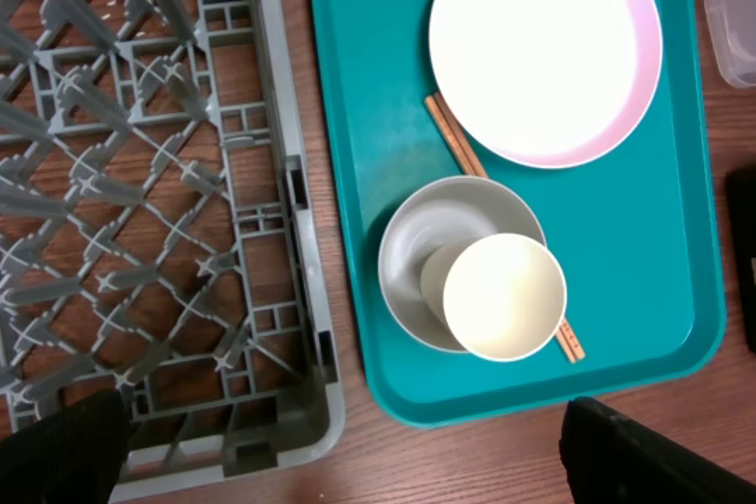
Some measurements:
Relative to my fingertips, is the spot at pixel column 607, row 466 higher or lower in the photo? Lower
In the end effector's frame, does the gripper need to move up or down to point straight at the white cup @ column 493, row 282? Down
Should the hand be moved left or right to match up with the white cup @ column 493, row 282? Right
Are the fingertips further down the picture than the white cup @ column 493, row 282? Yes
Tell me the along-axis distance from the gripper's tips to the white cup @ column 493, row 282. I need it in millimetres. 163 mm
